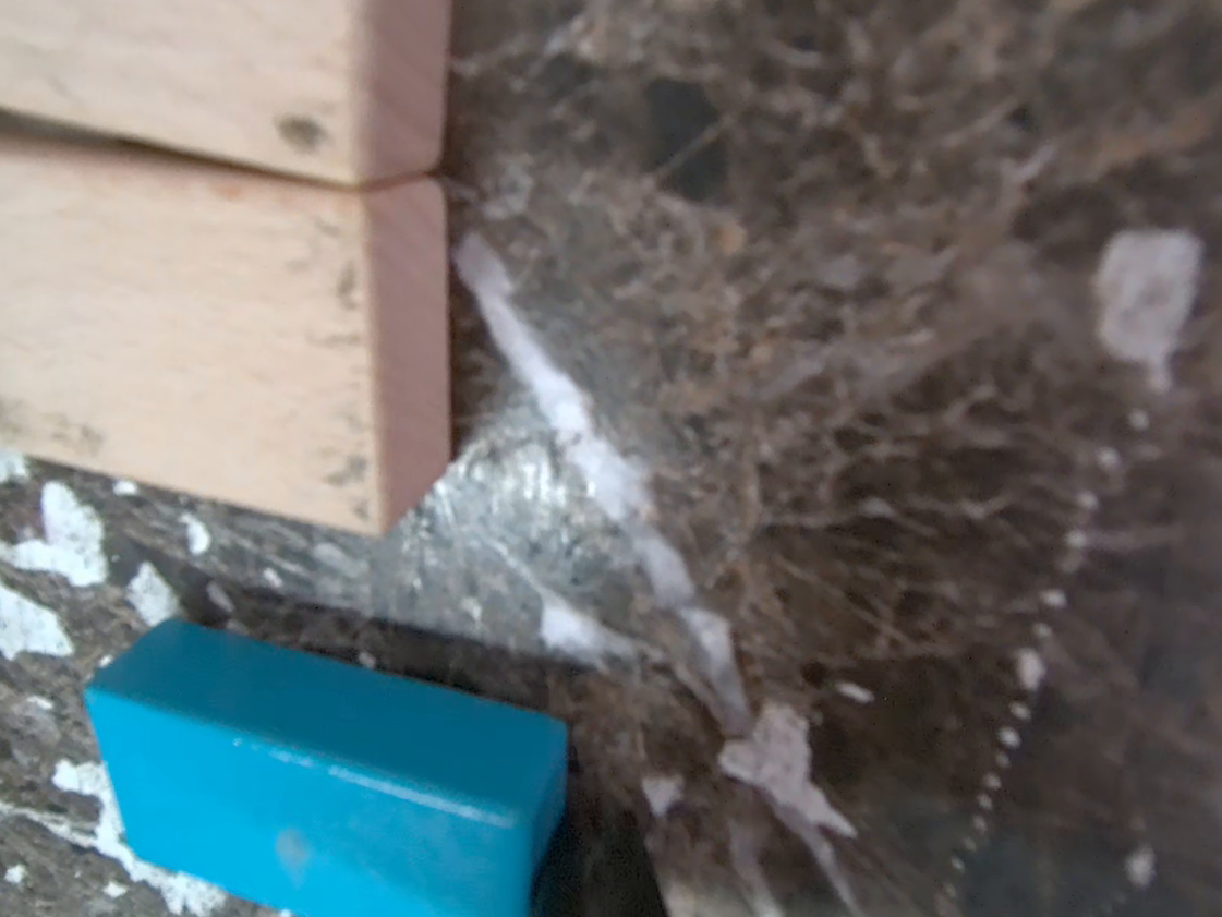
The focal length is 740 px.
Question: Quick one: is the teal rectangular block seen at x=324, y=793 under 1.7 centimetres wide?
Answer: No

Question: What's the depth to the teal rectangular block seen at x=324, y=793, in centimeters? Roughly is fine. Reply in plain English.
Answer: About 8 centimetres from the camera.

